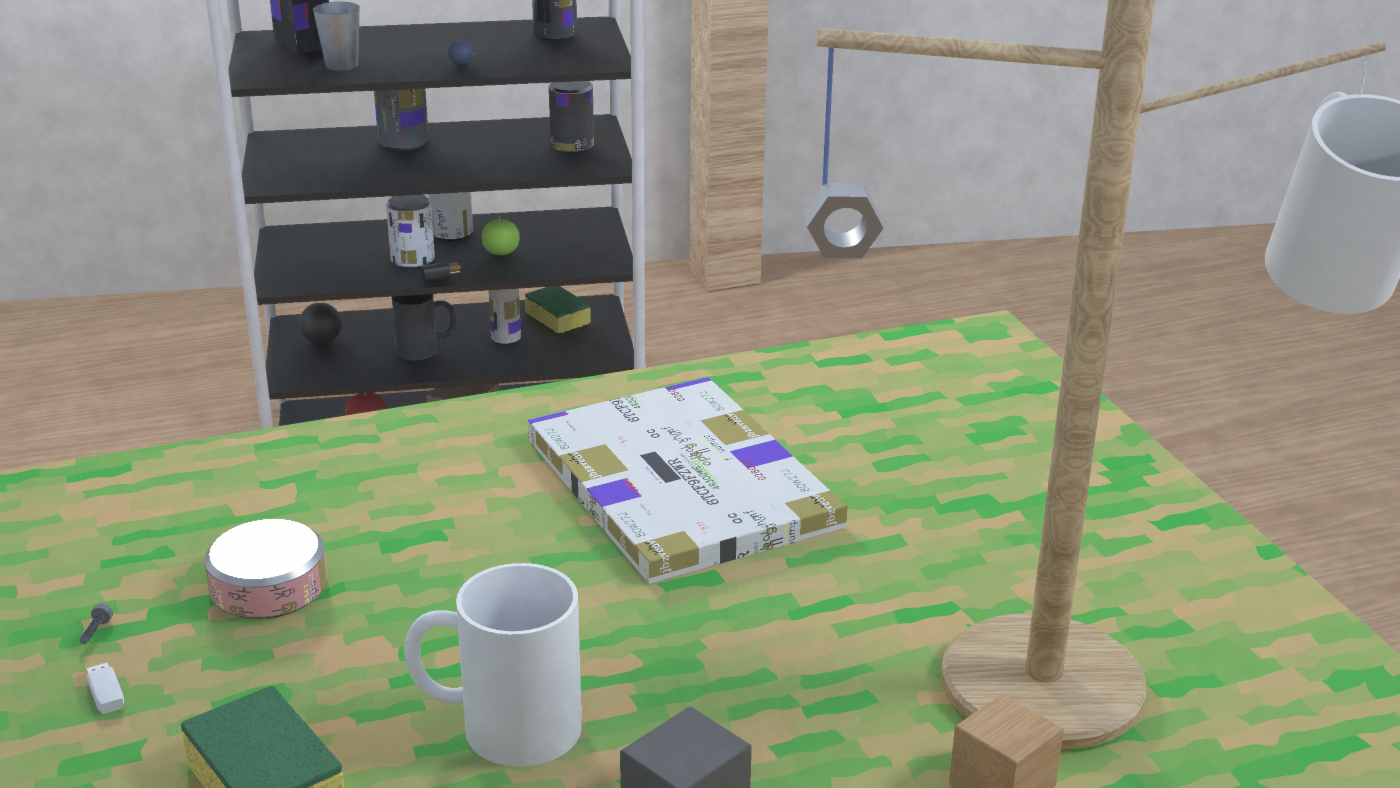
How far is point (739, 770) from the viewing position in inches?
42.39

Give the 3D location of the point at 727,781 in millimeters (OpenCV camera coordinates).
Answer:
(17, 235, 1071)

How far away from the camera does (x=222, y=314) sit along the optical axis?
11.947ft

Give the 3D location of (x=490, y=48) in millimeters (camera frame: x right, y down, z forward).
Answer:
(-343, -566, 2890)

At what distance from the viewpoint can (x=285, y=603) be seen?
1260mm

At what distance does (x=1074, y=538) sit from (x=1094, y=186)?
0.242 meters

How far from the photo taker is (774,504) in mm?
1366

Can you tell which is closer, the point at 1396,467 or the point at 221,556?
the point at 221,556

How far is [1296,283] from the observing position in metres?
1.024

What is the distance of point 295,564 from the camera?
126.4 centimetres

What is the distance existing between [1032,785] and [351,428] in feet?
2.239

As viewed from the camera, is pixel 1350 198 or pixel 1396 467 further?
pixel 1396 467

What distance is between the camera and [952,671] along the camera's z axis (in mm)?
1198

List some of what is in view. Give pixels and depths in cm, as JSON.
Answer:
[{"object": "mug", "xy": [1342, 209], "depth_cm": 97.5}, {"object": "box", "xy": [684, 478], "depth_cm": 139.8}]

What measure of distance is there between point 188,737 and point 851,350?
2.458ft

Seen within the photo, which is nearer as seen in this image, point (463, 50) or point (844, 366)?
point (844, 366)

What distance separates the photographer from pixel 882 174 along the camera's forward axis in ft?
12.732

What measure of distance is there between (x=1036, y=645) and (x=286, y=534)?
0.546 m
